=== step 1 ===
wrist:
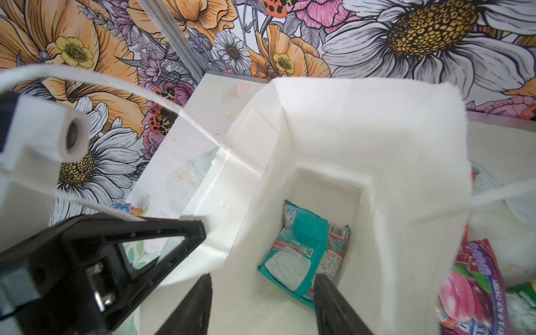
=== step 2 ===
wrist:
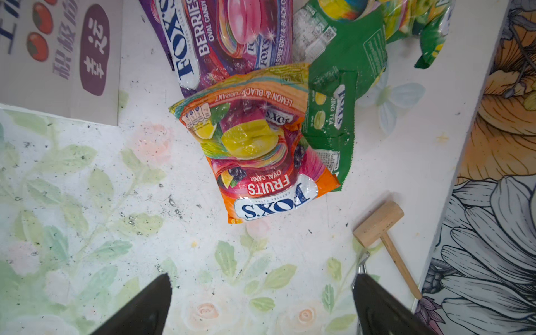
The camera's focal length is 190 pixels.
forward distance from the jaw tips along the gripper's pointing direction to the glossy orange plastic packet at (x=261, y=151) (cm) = 9.6
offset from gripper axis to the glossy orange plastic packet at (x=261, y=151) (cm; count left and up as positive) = -0.1, 3.2
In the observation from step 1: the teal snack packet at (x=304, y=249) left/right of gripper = right
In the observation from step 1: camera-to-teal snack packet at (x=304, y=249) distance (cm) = 30.6
